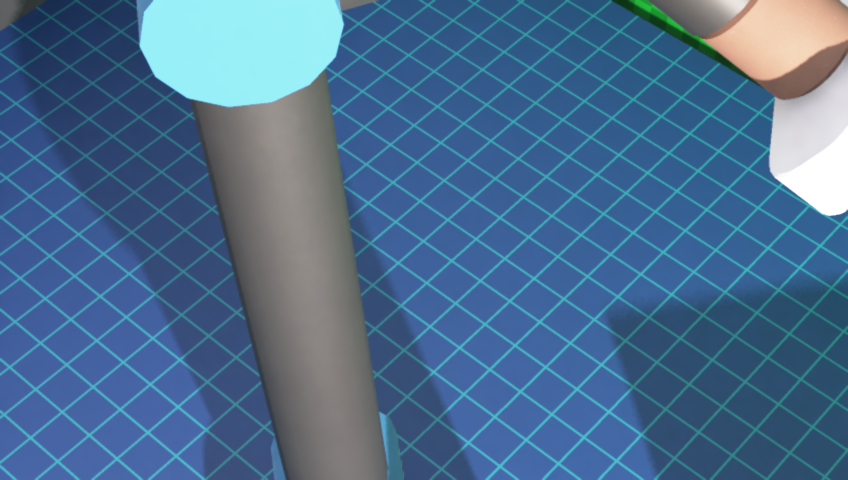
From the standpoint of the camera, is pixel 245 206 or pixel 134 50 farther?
pixel 134 50

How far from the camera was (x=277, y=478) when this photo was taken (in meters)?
0.75

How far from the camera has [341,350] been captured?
0.63m

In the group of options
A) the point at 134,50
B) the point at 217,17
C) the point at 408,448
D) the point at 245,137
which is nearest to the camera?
the point at 217,17

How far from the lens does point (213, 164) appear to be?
546 mm

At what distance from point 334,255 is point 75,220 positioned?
447mm

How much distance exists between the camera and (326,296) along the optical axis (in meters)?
0.60

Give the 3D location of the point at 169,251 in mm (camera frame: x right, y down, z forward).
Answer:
(-152, 7, 980)

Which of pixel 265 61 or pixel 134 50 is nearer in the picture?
pixel 265 61

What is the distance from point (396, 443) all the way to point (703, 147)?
1.211 ft

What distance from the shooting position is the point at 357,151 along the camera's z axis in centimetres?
103.3

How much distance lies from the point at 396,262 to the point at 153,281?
143 millimetres

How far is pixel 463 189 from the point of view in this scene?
101.4 centimetres

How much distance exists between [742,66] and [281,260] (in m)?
0.19

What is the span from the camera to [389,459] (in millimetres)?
742

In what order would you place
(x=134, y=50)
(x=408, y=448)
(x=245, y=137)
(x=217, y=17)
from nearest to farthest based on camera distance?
(x=217, y=17)
(x=245, y=137)
(x=408, y=448)
(x=134, y=50)

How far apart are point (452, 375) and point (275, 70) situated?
1.506ft

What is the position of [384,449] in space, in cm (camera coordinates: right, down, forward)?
(-1.7, 9.2, 72.3)

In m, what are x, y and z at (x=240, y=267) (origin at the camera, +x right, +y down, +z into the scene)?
(-0.066, 0.010, 0.589)

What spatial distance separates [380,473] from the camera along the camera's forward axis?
2.348 ft

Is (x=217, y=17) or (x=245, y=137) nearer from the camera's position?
(x=217, y=17)

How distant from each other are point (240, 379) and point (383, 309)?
94 mm

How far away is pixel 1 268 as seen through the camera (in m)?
0.97
